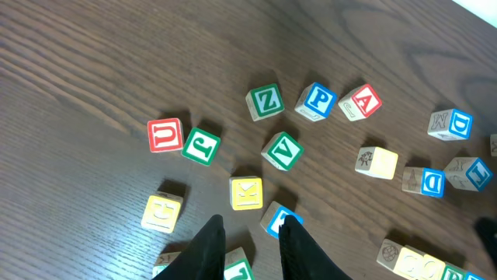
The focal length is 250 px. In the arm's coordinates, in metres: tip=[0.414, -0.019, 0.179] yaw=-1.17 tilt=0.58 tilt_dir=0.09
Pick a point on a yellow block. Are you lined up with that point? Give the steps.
Yellow block: at (245, 187)
Going straight down, the gripper lands at: (215, 185)
Offset right in the picture ≈ 0.027 m
Offset up in the picture ≈ 0.000 m
Picture right, in the arm's axes = (cos(yaw), sin(yaw)) = (cos(-1.17), sin(-1.17)) = (0.390, -0.921)
Picture up, in the arm's axes = (-sin(yaw), cos(yaw)) = (0.921, 0.390)
Move = offset right × picture right + offset up × picture up = 0.027 × (0.390, -0.921) + 0.000 × (0.921, 0.390) = (0.011, -0.025) m
Goal = tip + move = (0.414, -0.019) + (0.011, -0.025) = (0.425, -0.044) m
Distance to move = √(0.011² + (-0.025)²) = 0.027 m
Lined up (within 0.02 m)? 0.027 ≥ 0.02, so no
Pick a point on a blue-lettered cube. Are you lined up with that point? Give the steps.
Blue-lettered cube: at (468, 174)
Going straight down, the gripper lands at: (215, 185)
Offset right in the picture ≈ 0.297 m
Offset up in the picture ≈ 0.013 m
Picture right, in the arm's axes = (cos(yaw), sin(yaw)) = (cos(-1.17), sin(-1.17)) = (0.390, -0.921)
Picture up, in the arm's axes = (-sin(yaw), cos(yaw)) = (0.921, 0.390)
Move = offset right × picture right + offset up × picture up = 0.297 × (0.390, -0.921) + 0.013 × (0.921, 0.390) = (0.128, -0.268) m
Goal = tip + move = (0.414, -0.019) + (0.128, -0.268) = (0.542, -0.287) m
Distance to move = √(0.128² + (-0.268)²) = 0.297 m
Lined up (within 0.02 m)? 0.297 ≥ 0.02, so no
